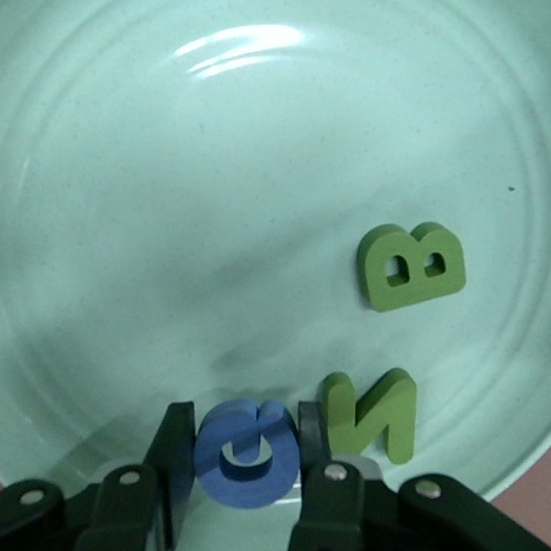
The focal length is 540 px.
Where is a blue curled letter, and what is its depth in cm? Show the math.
Location: (247, 482)
Opposite edges: (247, 400), (247, 507)
Span in the image = 507 − 400 = 107 px
True span ≈ 2.8 cm
Depth = focal length × true span ÷ span in the image = 540 × 2.8 ÷ 107 = 14.1 cm
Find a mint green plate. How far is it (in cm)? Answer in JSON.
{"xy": [164, 130], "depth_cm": 14.8}
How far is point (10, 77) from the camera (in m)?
0.130
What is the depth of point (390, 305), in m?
0.164
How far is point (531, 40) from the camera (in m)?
0.140
